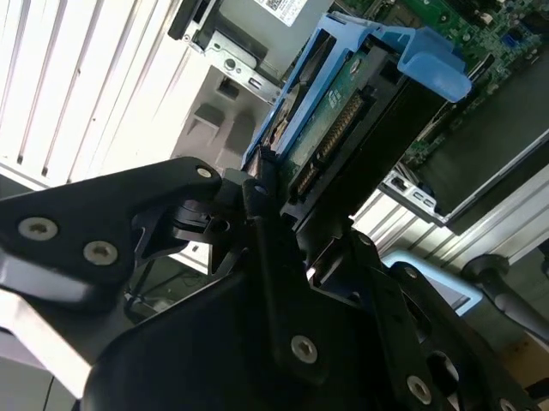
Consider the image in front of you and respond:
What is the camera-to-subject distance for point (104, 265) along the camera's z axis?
0.066 m

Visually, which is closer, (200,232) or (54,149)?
(200,232)

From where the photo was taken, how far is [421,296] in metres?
0.109

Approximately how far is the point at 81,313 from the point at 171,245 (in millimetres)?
41

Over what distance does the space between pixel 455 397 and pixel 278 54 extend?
0.937 ft

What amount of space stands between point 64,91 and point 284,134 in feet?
1.506

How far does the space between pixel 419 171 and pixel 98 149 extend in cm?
49.1

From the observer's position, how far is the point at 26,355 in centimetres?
7.2

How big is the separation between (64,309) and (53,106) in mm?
545

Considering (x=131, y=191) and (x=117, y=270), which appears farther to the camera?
(x=131, y=191)

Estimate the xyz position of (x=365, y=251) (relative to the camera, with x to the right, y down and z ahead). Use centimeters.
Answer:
(3.3, 1.7, 12.0)

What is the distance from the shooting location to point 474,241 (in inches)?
23.44

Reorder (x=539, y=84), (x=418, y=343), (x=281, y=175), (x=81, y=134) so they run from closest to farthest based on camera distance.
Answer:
(x=418, y=343) < (x=281, y=175) < (x=539, y=84) < (x=81, y=134)

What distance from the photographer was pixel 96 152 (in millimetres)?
536

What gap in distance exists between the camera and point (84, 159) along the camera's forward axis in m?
0.544

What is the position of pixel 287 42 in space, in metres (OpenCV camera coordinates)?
(0.013, -0.142, 0.297)

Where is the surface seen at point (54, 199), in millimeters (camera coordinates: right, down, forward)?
(-48, -1, 74)

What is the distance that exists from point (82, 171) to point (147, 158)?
4.64 inches

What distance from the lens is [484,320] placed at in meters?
1.888

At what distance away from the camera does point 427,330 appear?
10.1 cm

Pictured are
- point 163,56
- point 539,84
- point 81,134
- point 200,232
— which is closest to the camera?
point 200,232

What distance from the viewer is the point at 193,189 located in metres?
0.102
